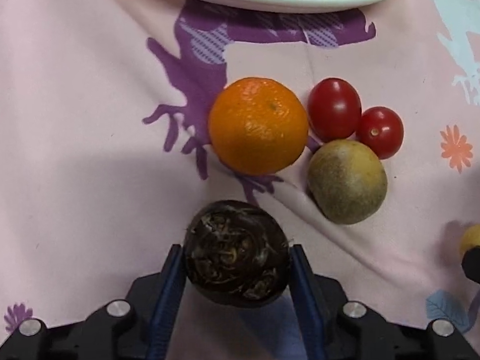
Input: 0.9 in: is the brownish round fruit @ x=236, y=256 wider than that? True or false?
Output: True
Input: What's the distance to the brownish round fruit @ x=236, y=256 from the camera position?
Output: Close to 10.4 cm.
